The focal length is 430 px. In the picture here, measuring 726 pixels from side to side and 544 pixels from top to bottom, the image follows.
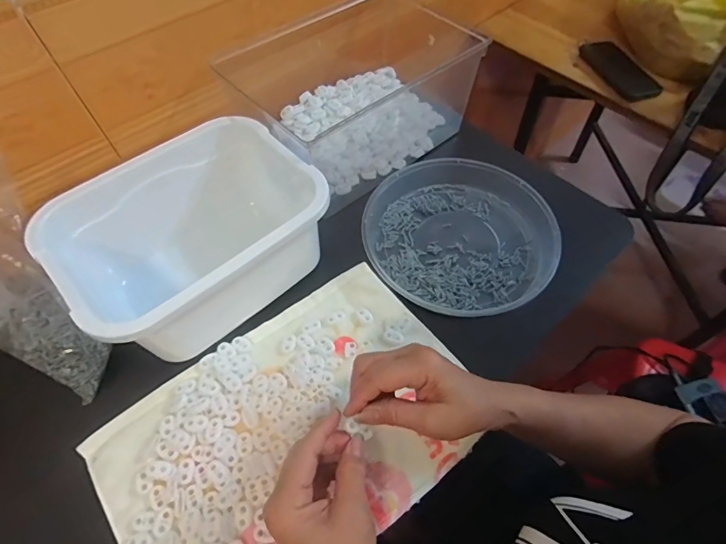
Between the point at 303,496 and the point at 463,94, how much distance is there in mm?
594

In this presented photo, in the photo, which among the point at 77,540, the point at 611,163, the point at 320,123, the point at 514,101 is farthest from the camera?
the point at 611,163

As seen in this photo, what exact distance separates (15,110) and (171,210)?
16.7cm

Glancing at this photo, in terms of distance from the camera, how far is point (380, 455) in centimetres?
40.2

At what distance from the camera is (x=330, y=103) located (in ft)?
2.098

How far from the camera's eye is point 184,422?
42.4 cm

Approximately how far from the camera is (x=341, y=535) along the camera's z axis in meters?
0.280

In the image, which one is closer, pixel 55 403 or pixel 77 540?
pixel 77 540

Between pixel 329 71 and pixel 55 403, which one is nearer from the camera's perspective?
pixel 55 403

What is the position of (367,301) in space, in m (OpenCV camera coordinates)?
(0.007, 0.034, 0.496)

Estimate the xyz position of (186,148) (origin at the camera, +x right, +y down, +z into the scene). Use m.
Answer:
(-0.199, -0.141, 0.503)

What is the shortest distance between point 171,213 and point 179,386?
0.683 ft

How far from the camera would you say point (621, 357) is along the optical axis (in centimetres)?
76.2

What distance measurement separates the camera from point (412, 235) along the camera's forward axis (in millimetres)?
552

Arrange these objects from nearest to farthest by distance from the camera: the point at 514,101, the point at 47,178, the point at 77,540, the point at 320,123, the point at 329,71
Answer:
the point at 77,540, the point at 47,178, the point at 320,123, the point at 329,71, the point at 514,101

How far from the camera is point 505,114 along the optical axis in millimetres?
1248

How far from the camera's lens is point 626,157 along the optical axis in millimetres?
1411

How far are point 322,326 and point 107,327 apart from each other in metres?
0.200

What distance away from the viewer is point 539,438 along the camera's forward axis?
380 mm

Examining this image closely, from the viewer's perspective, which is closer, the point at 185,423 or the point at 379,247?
the point at 185,423

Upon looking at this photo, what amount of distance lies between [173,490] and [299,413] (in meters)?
0.124

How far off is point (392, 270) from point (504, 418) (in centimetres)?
22.9

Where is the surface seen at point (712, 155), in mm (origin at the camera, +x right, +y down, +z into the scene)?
(583, -195, 670)
